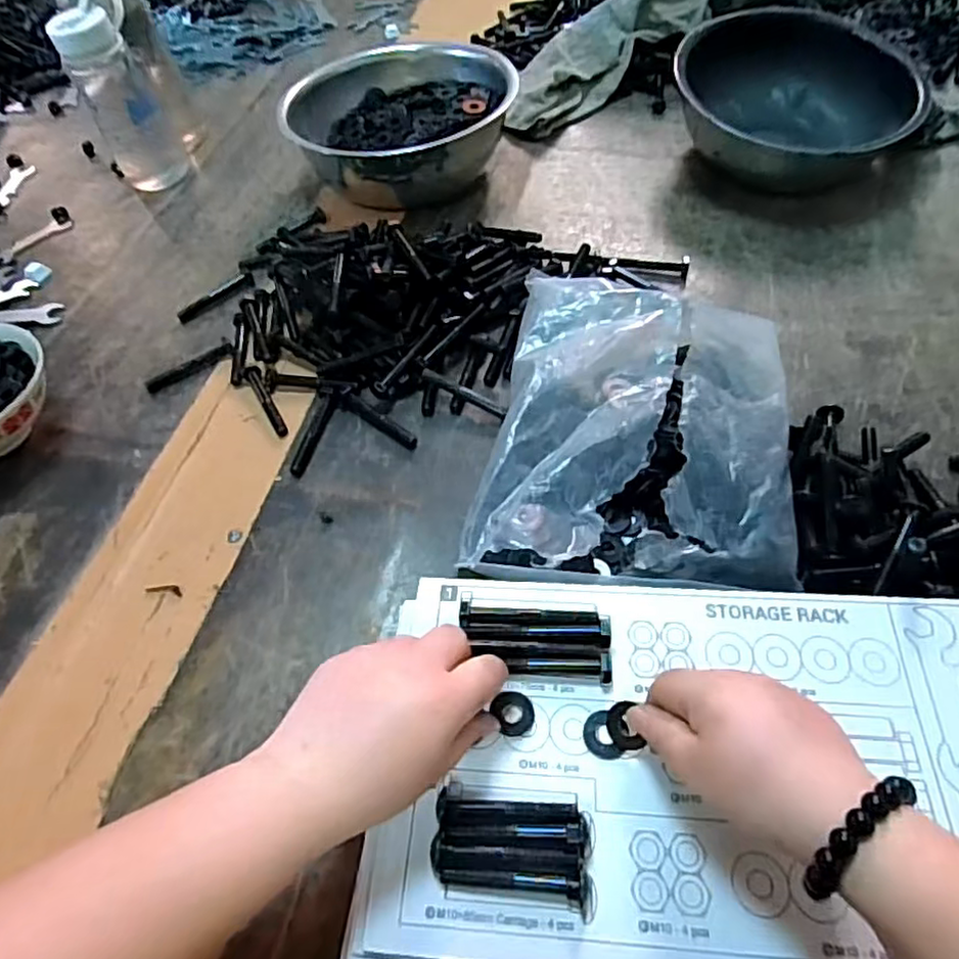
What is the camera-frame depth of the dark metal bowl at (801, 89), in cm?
69.7
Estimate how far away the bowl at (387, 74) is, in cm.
72.5
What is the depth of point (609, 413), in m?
0.446
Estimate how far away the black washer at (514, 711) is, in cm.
36.0
